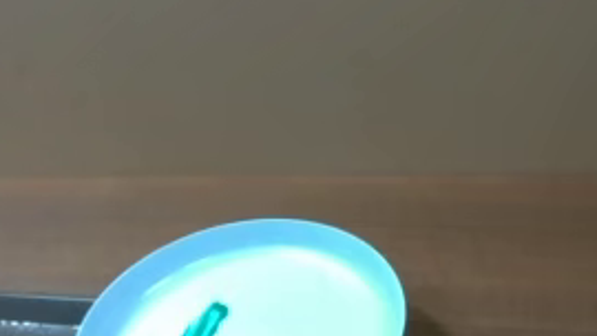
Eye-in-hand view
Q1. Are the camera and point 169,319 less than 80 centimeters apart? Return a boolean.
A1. True

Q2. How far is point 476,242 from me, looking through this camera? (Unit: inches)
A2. Approx. 20.1 inches.

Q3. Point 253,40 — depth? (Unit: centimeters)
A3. Approx. 61.4 centimeters.

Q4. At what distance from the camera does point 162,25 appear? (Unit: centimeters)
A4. Approx. 62.8 centimeters.

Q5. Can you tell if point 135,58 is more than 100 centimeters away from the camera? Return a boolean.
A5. False

